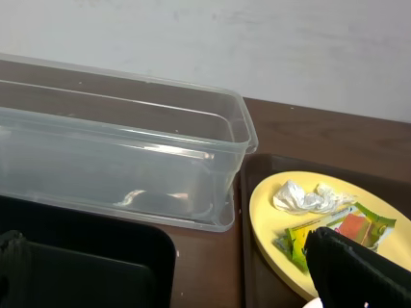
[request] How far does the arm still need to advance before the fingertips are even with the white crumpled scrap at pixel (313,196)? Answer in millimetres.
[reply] 210
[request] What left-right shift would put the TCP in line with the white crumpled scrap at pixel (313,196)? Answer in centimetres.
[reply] right: 16.3
